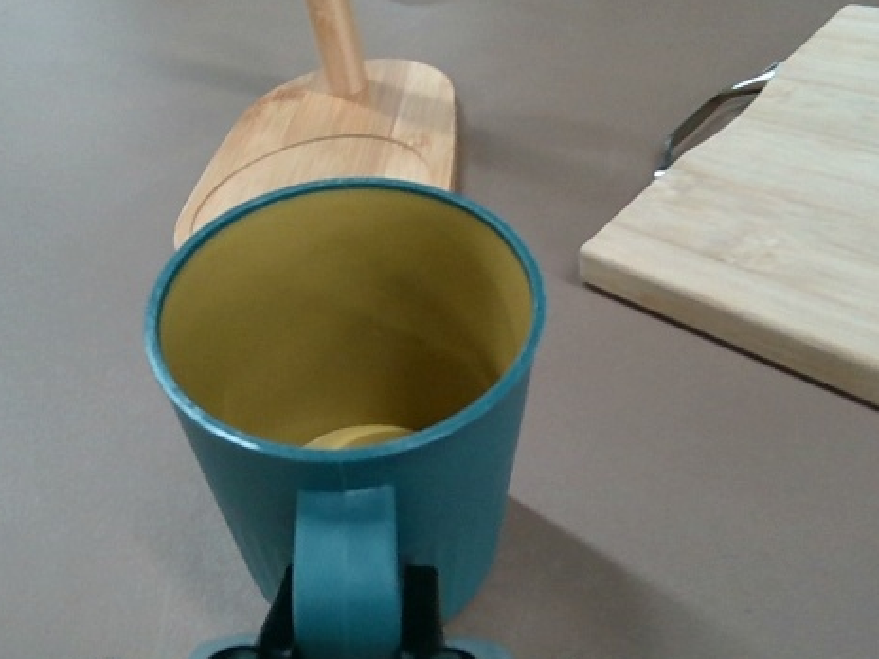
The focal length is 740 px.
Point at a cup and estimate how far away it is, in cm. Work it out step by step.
Location: (343, 332)
Endpoints: (283, 190), (475, 590)
Span in the image = sqrt((475 - 283)^2 + (590 - 190)^2) = 444 px
Actual span ≈ 11.2 cm
Depth = focal length * actual span / span in the image = 740 * 11.2 / 444 = 18.7 cm
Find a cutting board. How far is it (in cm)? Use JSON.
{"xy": [806, 237], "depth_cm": 26.5}
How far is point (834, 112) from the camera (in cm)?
31.5
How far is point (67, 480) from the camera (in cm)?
27.1
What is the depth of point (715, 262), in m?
0.264
